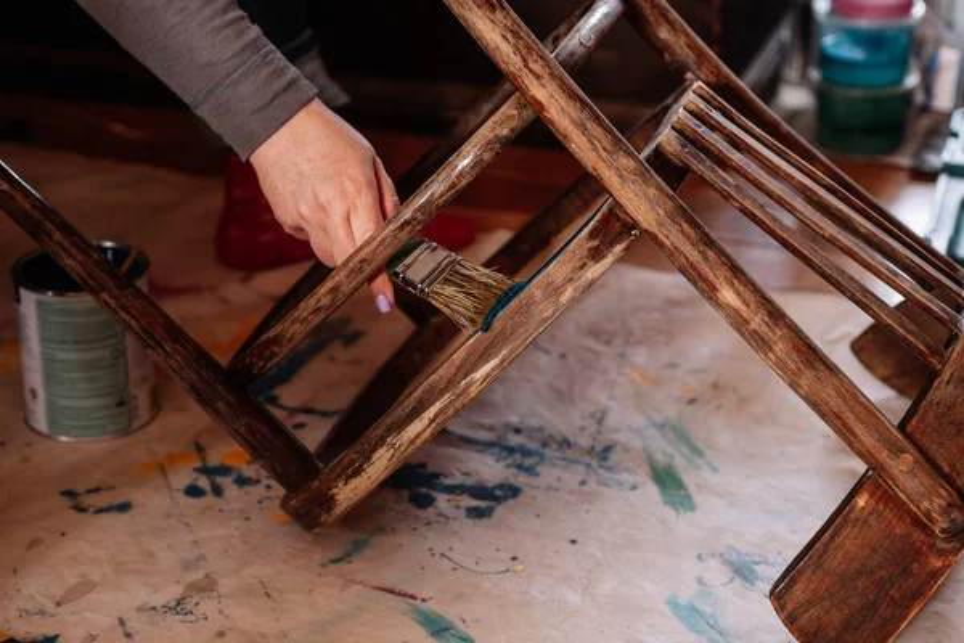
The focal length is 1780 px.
<question>Tell me how wide the metal paint can is.</question>
<answer>0.09 meters.</answer>
<question>Do you know how wide the red shoe at pixel [269, 235] is?</question>
<answer>0.09 meters.</answer>
<question>Please check if the paintbrush at pixel [449, 282]'s width goes beyond 0.067 meters. (Y/N)</question>
<answer>N.</answer>
